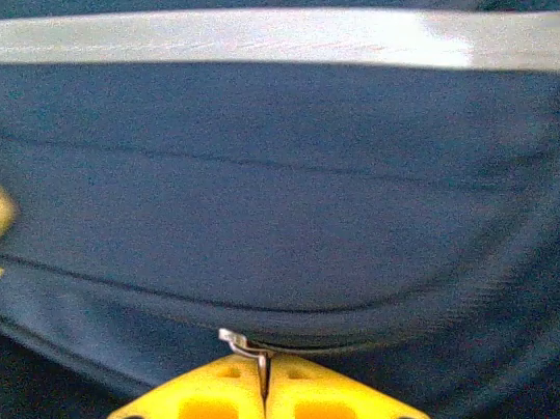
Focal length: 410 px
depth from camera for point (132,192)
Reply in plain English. In this image, the depth of point (132,192) is roughly 0.112 meters.
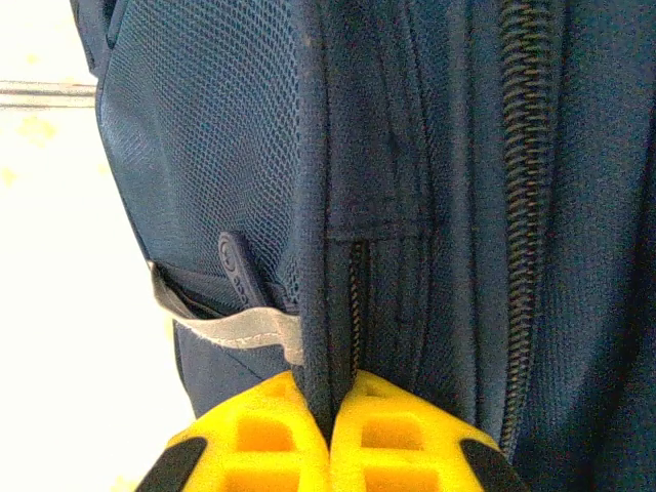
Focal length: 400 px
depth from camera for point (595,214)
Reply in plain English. In this image, the depth of point (595,214) is roughly 0.074 meters.
